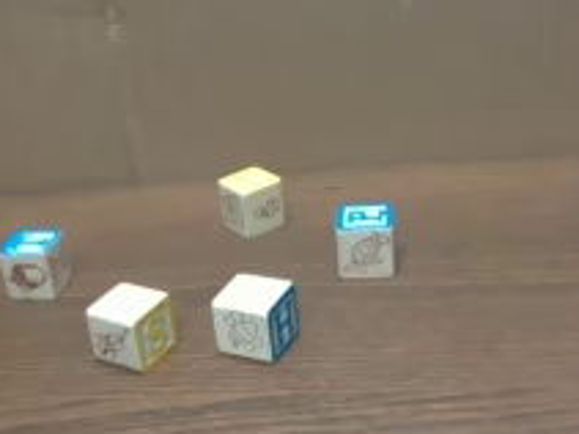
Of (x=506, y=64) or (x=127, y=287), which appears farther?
(x=506, y=64)

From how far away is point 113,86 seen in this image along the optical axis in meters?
0.62

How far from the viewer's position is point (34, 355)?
449 mm

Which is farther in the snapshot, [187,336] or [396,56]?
[396,56]

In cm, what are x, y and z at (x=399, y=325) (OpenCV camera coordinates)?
(5.3, 5.4, 44.6)

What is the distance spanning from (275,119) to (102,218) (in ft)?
0.45

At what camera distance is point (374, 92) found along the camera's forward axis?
60.7cm

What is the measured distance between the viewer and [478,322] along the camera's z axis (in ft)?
1.45

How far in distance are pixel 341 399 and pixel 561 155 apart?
0.975 feet

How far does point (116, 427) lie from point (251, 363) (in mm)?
73

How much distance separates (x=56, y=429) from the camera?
393 millimetres

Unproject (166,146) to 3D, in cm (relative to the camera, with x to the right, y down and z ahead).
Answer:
(-8.9, -4.9, 63.5)

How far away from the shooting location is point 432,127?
616 mm

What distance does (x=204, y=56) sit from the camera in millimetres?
603

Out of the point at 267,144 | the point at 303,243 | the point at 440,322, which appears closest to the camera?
the point at 440,322

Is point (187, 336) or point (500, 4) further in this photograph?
point (500, 4)

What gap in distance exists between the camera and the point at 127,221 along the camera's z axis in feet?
1.93

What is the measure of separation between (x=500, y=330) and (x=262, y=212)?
170mm

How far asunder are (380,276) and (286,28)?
0.626 feet

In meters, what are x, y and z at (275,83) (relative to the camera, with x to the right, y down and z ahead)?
(-0.011, -0.088, 0.609)

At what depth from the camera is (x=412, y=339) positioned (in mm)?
435

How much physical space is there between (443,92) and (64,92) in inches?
10.14

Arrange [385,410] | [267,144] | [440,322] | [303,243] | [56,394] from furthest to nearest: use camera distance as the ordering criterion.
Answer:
1. [267,144]
2. [303,243]
3. [440,322]
4. [56,394]
5. [385,410]
